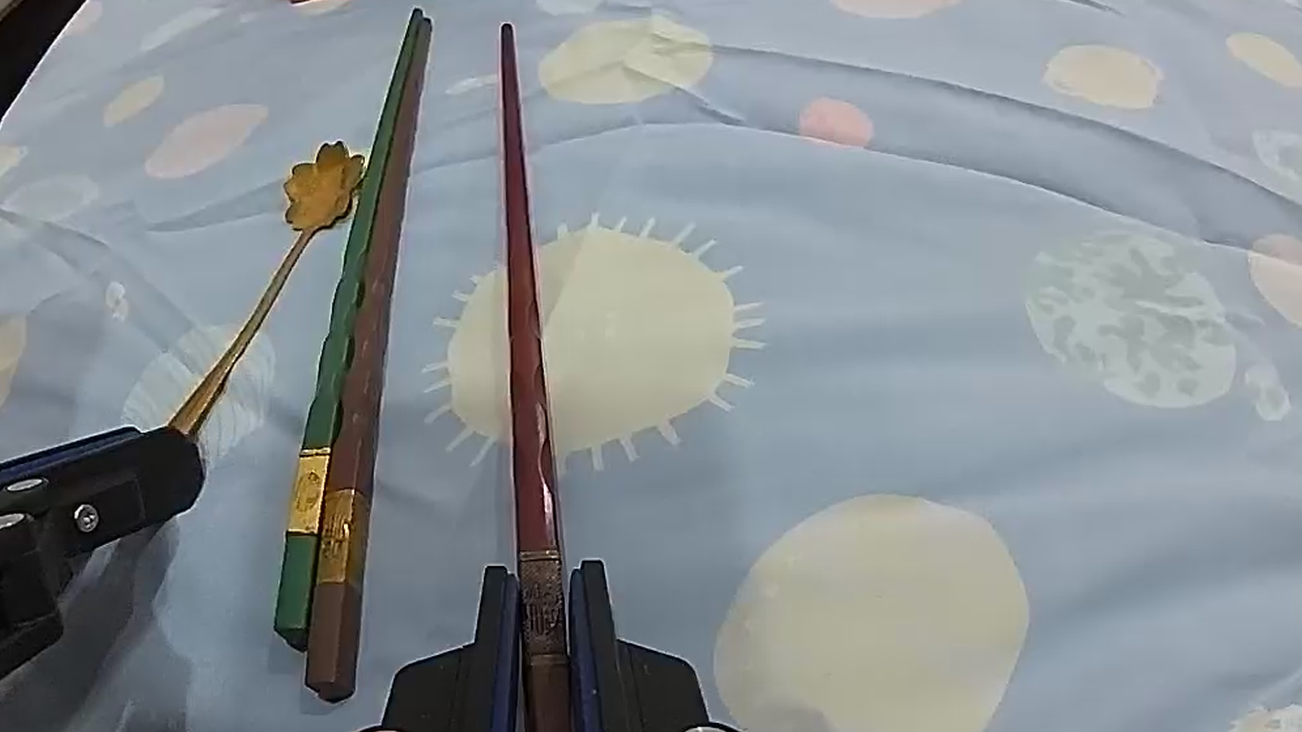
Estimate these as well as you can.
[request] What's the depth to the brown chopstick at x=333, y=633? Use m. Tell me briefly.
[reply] The brown chopstick at x=333, y=633 sits about 0.136 meters away.
